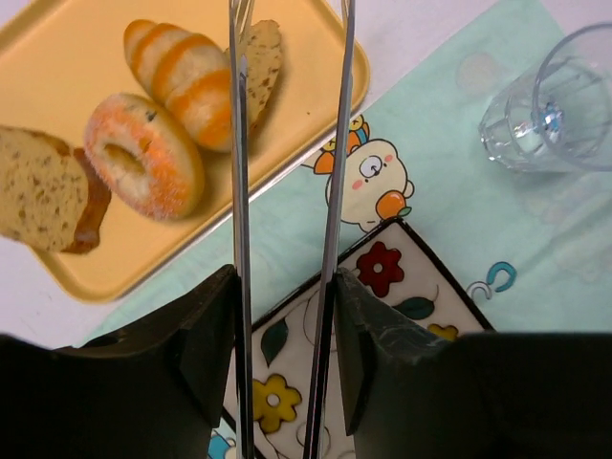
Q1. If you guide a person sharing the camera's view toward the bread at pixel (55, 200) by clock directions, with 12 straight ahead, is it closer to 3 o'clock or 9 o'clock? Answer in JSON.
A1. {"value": "9 o'clock"}

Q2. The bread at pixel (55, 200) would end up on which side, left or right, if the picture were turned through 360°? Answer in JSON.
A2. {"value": "left"}

